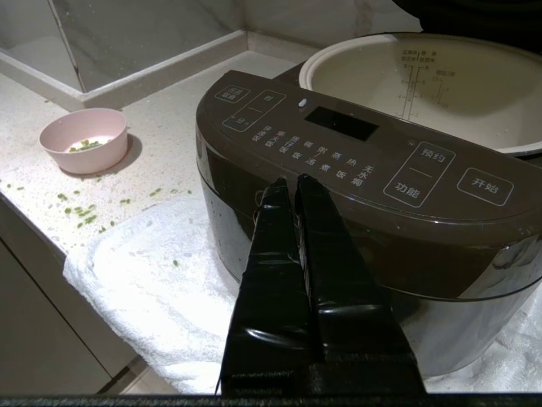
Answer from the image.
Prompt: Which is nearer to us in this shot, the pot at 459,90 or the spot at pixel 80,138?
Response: The pot at 459,90.

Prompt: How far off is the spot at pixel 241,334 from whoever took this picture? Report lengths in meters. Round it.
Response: 0.07 m.

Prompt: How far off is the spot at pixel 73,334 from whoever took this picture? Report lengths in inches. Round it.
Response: 32 in.

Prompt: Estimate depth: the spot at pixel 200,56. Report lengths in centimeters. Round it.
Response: 73 cm.

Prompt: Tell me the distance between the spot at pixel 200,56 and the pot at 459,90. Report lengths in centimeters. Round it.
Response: 51 cm.

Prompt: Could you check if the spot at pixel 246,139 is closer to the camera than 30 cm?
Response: Yes.

